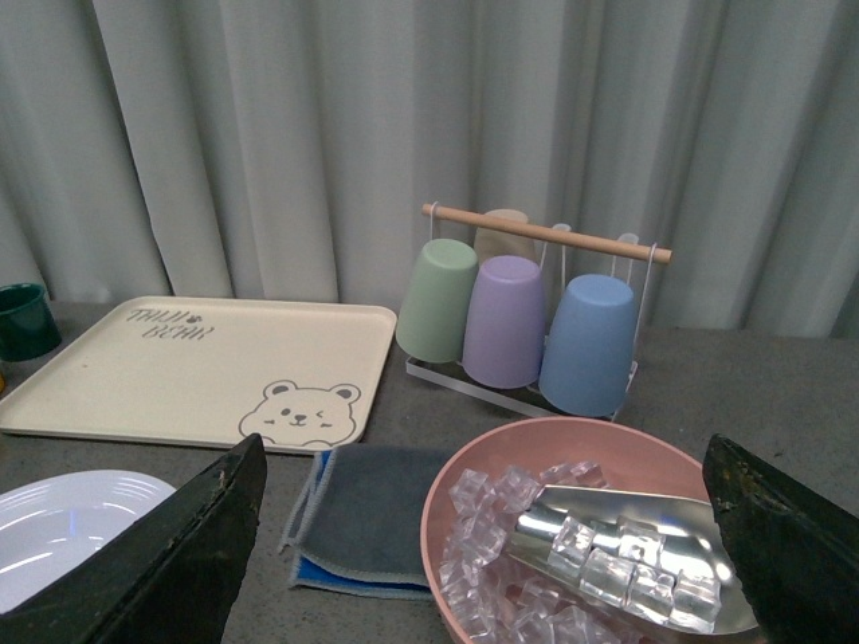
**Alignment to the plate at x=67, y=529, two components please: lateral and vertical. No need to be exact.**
29cm left, 27cm down.

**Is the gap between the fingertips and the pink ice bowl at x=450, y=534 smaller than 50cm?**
Yes.

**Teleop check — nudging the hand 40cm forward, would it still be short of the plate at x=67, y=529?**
No.

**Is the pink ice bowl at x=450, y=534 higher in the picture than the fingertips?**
No.

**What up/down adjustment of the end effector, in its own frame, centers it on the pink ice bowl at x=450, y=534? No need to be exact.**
21cm down.

